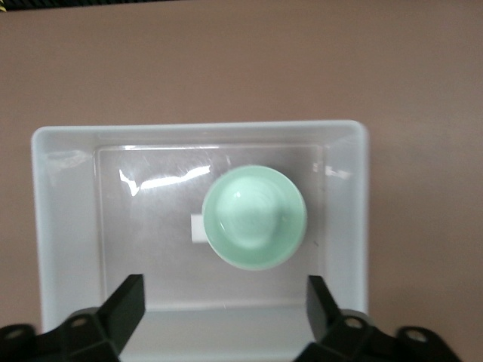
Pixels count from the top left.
1. In three-dimensional space, how far apart are the small white label at (197, 227) and the bowl at (255, 218)? Measure in centimeters. A rough figure will do. Format: JSON
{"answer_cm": 8}
2. I'm about to grab the bowl at (255, 218). How wide is it? Measure in centimeters. A rough figure will do. Format: JSON
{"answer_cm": 12}
3. What depth would a depth sensor at the camera report for the small white label at (197, 227)? Measure in centimeters. A rough figure will do. Format: JSON
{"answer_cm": 38}
